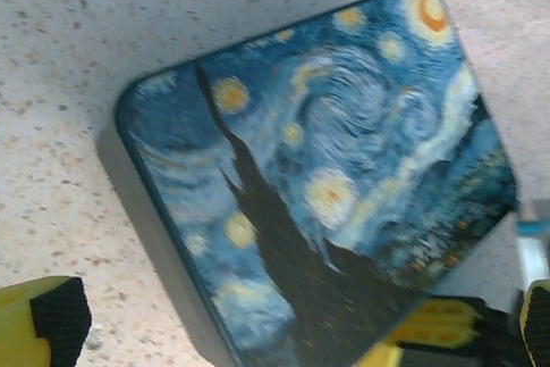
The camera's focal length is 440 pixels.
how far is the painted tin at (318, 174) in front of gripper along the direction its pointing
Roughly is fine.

Around 3 inches to go.

